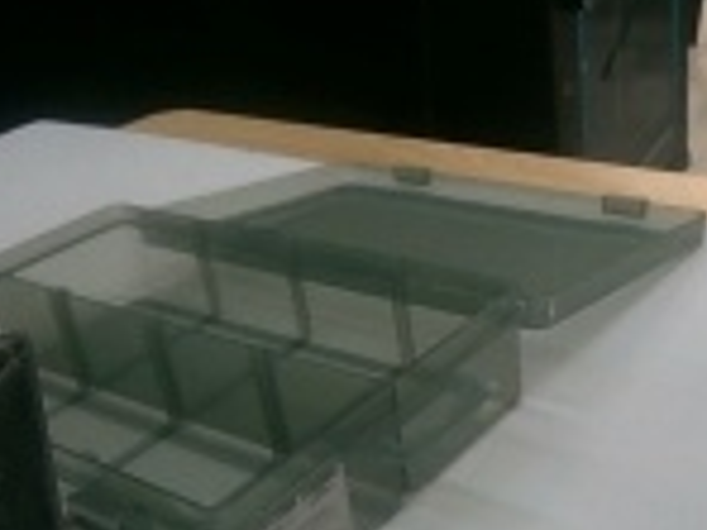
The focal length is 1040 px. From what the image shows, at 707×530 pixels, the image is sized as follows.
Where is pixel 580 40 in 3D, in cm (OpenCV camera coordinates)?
(37.8, -36.9, 173.2)

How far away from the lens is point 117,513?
0.26 metres

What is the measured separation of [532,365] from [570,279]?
0.06 metres

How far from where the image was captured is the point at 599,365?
1.143ft

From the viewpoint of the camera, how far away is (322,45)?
4.789 feet

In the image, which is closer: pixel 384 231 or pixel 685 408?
pixel 685 408

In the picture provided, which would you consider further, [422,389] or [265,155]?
[265,155]

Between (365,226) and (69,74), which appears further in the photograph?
(69,74)

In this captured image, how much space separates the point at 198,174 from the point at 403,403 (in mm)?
357

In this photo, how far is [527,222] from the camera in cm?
46.3

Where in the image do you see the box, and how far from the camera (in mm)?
(207, 374), 331 mm

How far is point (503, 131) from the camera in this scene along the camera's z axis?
1679mm

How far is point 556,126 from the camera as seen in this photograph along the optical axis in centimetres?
168.9

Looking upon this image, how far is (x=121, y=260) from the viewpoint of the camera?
440mm

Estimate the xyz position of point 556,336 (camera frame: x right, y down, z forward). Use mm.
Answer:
(74, 26, 373)

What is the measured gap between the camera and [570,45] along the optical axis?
1705 millimetres

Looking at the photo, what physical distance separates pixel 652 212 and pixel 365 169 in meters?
0.16

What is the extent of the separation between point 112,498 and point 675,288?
0.23 meters
